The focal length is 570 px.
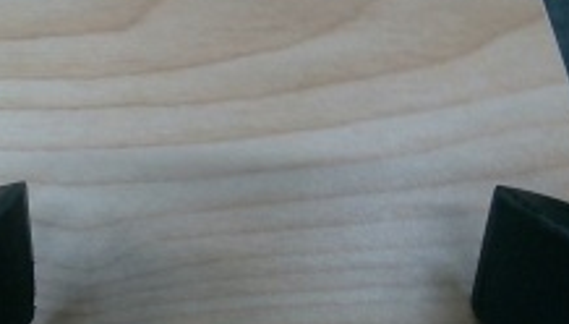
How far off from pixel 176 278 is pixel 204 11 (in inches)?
2.73

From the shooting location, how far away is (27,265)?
3.27 inches

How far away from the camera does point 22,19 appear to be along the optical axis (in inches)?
5.36

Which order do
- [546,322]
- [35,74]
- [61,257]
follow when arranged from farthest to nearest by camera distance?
[35,74], [61,257], [546,322]

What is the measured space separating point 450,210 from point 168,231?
0.056 m

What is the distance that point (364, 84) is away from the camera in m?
0.132

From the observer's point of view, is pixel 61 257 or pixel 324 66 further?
pixel 324 66

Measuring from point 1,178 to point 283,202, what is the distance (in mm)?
59

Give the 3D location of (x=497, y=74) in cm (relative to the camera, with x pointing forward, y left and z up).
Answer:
(13.6, -4.7, 1.9)

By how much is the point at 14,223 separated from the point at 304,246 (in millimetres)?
54

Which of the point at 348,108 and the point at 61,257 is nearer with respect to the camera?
the point at 61,257

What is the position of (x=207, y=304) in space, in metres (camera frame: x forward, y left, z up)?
(0.103, 0.014, -0.026)

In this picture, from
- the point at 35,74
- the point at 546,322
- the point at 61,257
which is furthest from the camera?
the point at 35,74

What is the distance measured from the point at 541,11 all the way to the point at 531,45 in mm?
12

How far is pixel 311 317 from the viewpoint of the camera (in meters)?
0.103

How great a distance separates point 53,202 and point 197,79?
0.140 ft

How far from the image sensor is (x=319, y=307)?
0.105 m

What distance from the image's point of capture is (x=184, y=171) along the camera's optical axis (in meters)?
0.117

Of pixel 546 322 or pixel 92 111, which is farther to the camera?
pixel 92 111

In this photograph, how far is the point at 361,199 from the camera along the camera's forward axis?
117 mm

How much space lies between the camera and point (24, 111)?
0.122 metres

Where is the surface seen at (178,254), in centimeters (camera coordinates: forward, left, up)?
(10.7, 2.0, -1.8)

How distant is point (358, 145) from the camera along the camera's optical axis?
0.124m
